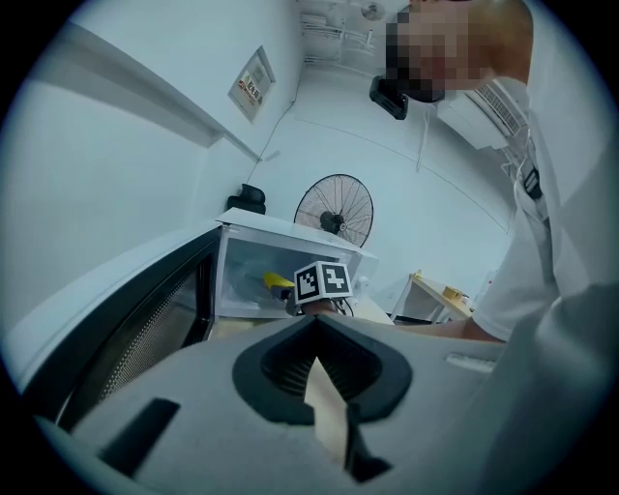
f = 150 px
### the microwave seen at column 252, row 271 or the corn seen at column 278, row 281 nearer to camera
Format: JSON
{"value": "corn"}

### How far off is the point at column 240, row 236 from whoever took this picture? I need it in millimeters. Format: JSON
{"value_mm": 276}

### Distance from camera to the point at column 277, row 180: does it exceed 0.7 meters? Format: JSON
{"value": true}

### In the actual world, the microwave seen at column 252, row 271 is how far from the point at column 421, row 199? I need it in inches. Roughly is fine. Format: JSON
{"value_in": 79}

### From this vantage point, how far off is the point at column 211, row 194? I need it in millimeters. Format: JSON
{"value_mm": 1015}

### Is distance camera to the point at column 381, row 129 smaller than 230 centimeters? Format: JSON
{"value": true}

